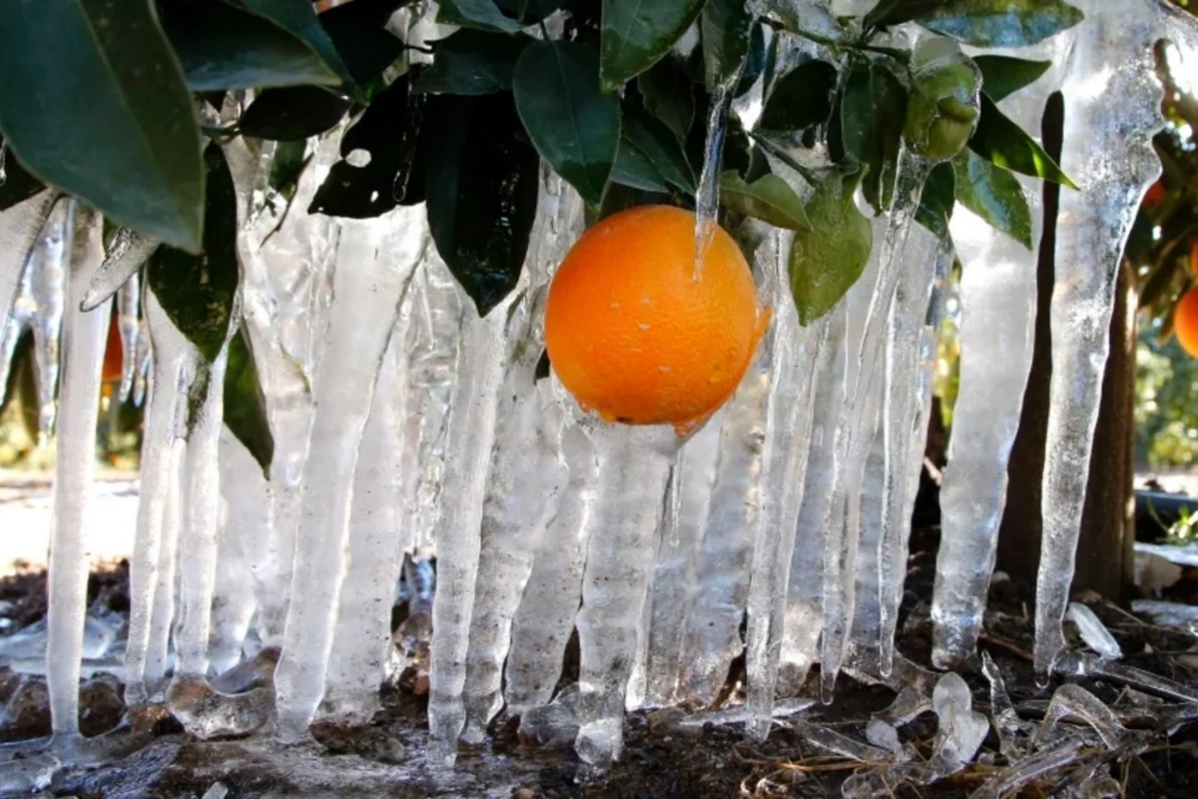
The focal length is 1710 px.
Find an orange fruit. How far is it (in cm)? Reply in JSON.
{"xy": [653, 319], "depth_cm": 52.3}
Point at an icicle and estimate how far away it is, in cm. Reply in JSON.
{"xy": [984, 394], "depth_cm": 71.0}
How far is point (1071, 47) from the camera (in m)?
0.684
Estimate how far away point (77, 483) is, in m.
0.656
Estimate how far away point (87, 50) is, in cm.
41.5
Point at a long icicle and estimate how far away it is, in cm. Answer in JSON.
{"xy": [74, 478], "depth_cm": 65.6}
